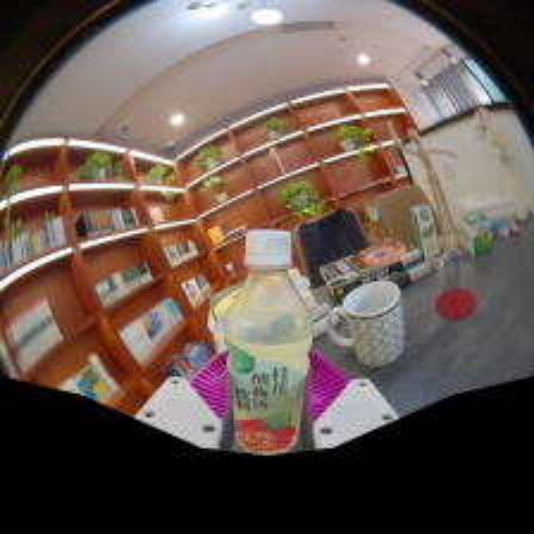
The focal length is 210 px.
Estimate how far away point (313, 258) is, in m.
1.031
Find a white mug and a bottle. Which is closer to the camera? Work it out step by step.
White mug: at (370, 320), depth ≈ 20.6 cm
Bottle: at (265, 342), depth ≈ 9.6 cm
Depths: 9.6 < 20.6
Closer to the camera: bottle
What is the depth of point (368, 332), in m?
0.214
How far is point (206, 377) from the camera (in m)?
0.099
